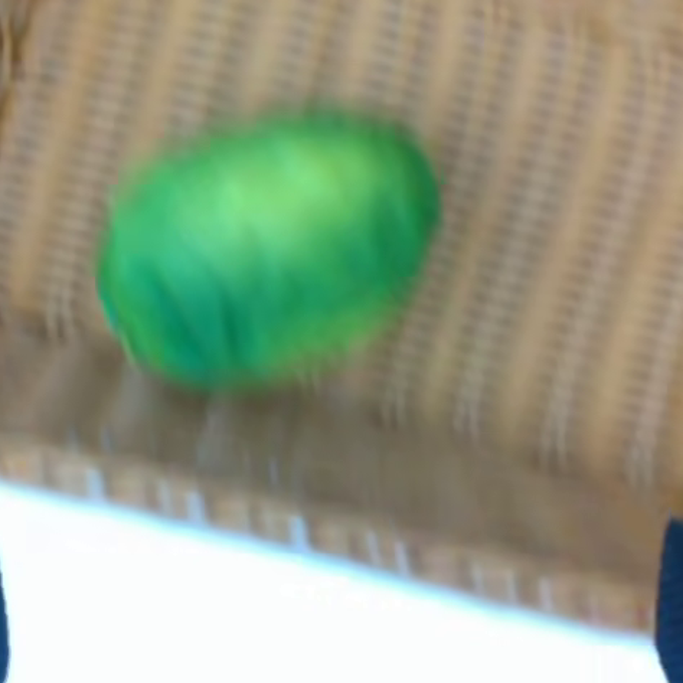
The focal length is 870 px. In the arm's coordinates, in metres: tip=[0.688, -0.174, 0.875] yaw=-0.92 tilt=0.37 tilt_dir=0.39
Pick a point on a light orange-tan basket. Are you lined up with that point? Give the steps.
Light orange-tan basket: at (561, 216)
Going straight down, the gripper lands at: (285, 472)
Gap right in the picture: about 0.085 m
Gap up in the picture: about 0.065 m
Picture right, in the arm's axes = (cos(yaw), sin(yaw)) = (cos(-0.92), sin(-0.92)) = (0.606, -0.796)
Picture up, in the arm's axes = (-sin(yaw), cos(yaw)) = (0.796, 0.606)
Move = gap right * picture right + gap up * picture up = 0.085 * (0.606, -0.796) + 0.065 * (0.796, 0.606) = (0.103, -0.028) m
Target = tip + move = (0.688, -0.174) + (0.103, -0.028) = (0.791, -0.202) m
Distance to move = sqrt(0.103^2 + (-0.028)^2) = 0.107 m
Lined up (within 0.02 m)? 0.107 >= 0.02, so no
